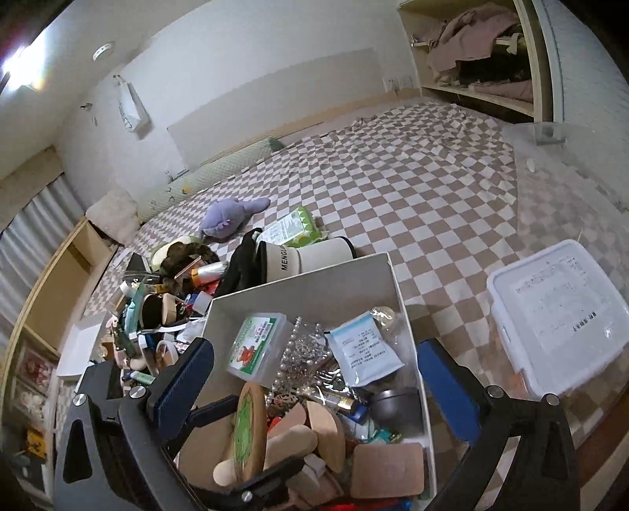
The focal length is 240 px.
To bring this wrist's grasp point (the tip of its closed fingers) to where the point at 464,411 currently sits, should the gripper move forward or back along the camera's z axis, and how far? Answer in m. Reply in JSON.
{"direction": "back", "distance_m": 0.066}

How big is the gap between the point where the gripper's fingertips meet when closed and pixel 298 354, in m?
0.154

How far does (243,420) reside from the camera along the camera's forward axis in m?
0.151

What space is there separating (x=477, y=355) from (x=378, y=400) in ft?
0.487

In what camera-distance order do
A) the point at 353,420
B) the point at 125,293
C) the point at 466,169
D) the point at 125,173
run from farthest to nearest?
the point at 125,173 > the point at 466,169 > the point at 125,293 > the point at 353,420

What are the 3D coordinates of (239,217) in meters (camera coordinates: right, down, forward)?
(-0.221, -0.150, 0.654)

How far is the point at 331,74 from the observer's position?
3.039ft

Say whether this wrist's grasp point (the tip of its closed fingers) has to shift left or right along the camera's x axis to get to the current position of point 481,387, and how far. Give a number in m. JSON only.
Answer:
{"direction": "right", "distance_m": 0.058}

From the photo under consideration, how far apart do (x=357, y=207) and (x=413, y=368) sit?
39.6cm

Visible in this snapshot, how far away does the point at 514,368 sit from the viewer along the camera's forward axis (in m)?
0.127

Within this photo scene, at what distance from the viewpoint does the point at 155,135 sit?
95.2 centimetres

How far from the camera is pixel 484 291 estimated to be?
30.1cm

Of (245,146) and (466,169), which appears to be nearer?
(466,169)

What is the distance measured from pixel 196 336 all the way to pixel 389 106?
126.4 centimetres

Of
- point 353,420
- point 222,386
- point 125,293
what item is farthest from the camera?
point 125,293

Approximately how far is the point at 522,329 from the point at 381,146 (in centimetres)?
76.2

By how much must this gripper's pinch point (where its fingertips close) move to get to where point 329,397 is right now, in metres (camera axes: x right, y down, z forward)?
(0.013, 0.109, 0.121)

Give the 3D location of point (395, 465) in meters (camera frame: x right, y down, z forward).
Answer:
(0.077, 0.192, 0.172)

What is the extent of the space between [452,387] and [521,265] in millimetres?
179

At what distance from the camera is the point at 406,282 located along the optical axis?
0.370 m

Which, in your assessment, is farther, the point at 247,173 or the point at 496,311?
the point at 247,173

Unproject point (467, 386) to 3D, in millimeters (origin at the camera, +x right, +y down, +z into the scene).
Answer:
(54, 42, 68)

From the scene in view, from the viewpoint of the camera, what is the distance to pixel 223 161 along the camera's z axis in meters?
1.074

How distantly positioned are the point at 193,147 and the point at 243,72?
1.593ft

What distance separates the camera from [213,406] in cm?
18.1

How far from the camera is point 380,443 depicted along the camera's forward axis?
0.210 m

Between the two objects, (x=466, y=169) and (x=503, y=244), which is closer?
(x=503, y=244)
